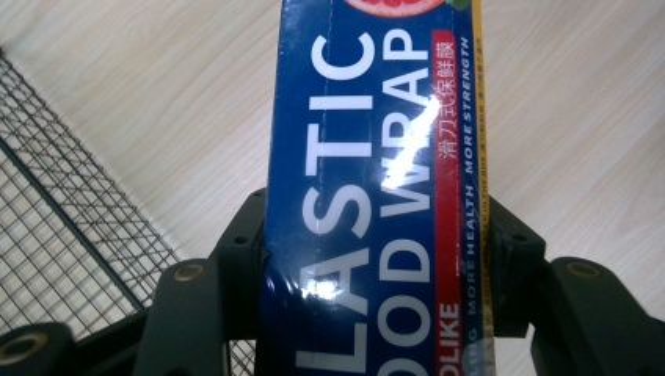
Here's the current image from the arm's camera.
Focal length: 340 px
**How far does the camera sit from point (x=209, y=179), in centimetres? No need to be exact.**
24 cm

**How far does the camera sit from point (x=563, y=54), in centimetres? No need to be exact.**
25 cm

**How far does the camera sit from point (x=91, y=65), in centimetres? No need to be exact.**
25 cm

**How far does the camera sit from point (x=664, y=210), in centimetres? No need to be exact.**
24 cm

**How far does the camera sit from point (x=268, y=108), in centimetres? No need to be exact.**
25 cm

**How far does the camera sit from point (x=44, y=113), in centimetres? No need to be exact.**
25 cm

